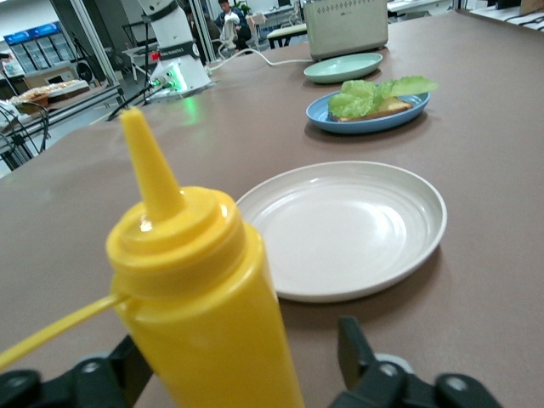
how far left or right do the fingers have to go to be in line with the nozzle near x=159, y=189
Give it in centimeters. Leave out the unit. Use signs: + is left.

+1.9

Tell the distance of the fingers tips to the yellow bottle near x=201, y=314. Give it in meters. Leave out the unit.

0.092

